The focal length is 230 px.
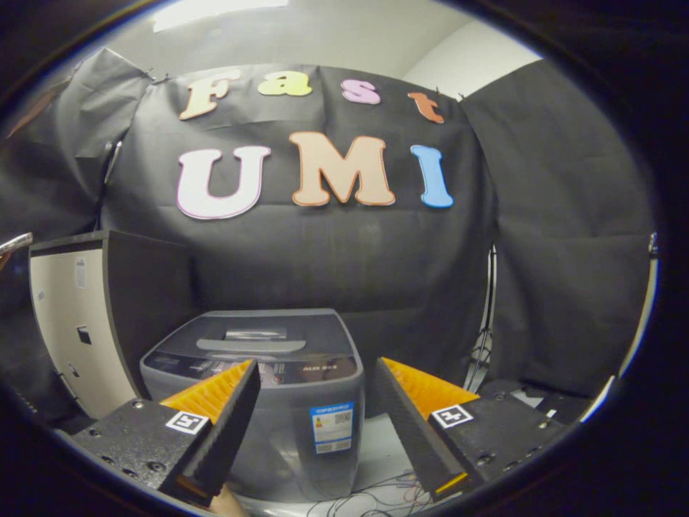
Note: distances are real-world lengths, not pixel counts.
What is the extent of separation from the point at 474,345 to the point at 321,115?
0.743 m

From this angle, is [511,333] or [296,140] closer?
[296,140]

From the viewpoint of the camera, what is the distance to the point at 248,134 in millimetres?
395

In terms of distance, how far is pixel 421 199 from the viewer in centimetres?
47.7

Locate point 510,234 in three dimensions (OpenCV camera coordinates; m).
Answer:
(0.502, -0.088, 0.575)

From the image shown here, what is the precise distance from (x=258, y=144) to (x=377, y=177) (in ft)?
0.822

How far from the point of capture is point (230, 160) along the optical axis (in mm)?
378

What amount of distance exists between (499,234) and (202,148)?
2.519 feet

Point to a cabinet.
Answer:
(77, 316)

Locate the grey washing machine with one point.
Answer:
(263, 416)

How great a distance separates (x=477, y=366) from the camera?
0.534 meters

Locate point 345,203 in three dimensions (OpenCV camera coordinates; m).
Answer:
(0.003, -0.117, 0.426)

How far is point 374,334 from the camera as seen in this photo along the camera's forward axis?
0.427 meters

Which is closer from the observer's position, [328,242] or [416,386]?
[416,386]

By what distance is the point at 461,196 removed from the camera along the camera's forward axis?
518mm

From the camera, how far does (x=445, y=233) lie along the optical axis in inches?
19.24

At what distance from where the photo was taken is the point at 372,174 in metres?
0.441

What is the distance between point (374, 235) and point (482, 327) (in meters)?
0.413

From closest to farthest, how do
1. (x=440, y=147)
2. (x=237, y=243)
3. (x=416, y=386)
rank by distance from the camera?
(x=416, y=386) < (x=237, y=243) < (x=440, y=147)
